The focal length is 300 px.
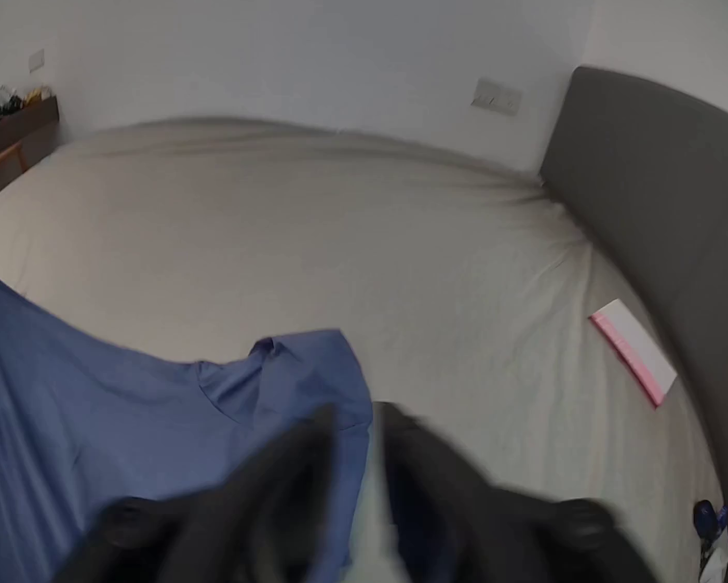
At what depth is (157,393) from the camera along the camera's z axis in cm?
21.9

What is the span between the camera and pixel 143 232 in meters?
0.396

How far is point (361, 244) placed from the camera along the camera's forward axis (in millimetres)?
455

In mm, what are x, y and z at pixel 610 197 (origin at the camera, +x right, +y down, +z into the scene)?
(677, -248, 594)

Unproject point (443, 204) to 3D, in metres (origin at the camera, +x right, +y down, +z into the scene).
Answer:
(0.176, -0.189, 0.615)

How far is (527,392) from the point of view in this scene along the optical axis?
304 millimetres

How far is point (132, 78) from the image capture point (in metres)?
0.719

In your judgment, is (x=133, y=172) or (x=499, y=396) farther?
(x=133, y=172)

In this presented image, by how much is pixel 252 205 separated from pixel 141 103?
0.975 m

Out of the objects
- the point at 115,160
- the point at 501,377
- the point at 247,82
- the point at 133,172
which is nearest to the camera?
the point at 501,377

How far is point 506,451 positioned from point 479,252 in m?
0.346

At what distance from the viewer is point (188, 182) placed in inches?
20.90

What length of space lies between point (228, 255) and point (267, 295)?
10.2cm

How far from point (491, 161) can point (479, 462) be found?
1.058 metres

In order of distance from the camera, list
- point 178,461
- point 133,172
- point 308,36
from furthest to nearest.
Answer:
point 308,36
point 133,172
point 178,461

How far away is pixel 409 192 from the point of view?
627 mm

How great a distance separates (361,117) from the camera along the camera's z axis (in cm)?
90.4

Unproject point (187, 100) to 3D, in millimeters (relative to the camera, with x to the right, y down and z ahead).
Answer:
(-666, -720, 826)

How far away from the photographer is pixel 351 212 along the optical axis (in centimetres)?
52.5

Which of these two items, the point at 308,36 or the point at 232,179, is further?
the point at 308,36

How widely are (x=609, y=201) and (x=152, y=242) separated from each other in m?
1.044

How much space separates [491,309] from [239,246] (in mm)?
380

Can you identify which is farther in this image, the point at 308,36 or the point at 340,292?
the point at 308,36
